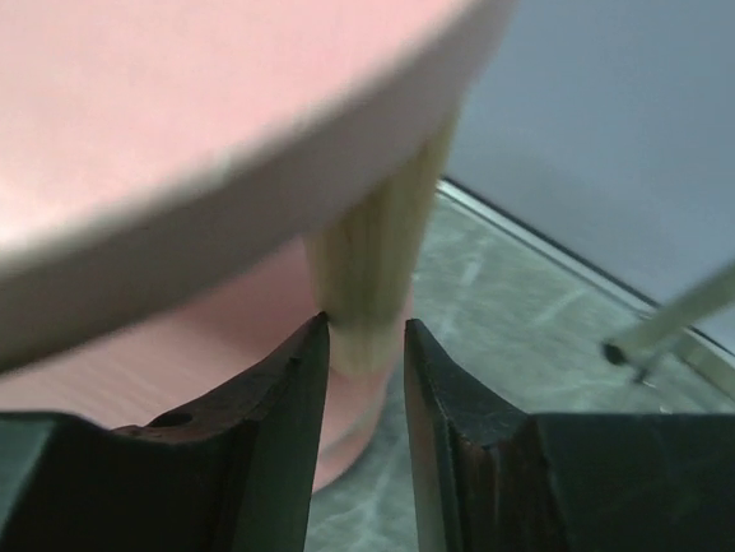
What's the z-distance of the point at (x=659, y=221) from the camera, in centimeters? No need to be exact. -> The depth is 37cm.
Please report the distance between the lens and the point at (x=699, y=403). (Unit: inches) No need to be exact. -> 16in.
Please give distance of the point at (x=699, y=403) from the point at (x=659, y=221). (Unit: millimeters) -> Best guess: 156mm.
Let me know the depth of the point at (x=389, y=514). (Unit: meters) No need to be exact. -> Maybe 0.35m.
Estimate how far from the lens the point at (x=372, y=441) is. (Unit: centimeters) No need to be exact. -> The depth is 37cm.
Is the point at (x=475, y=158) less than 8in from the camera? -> No.
